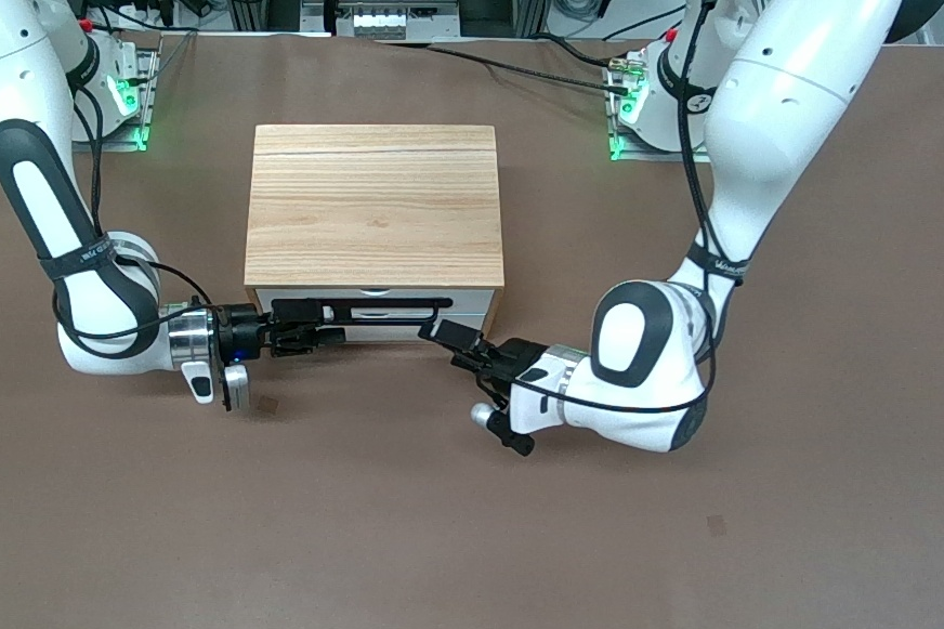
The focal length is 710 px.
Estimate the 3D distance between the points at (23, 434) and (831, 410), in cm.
126.1
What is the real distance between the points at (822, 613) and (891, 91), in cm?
97.0
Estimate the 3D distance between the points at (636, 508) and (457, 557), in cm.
27.9
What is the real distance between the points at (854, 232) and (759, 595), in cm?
65.4
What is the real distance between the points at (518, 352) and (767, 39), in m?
0.386
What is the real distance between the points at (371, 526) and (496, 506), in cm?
18.9
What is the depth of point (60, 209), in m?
0.692
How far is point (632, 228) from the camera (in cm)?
120.8
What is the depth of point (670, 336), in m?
0.708
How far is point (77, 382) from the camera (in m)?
1.124
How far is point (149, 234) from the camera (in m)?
1.210
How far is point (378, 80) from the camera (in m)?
1.303
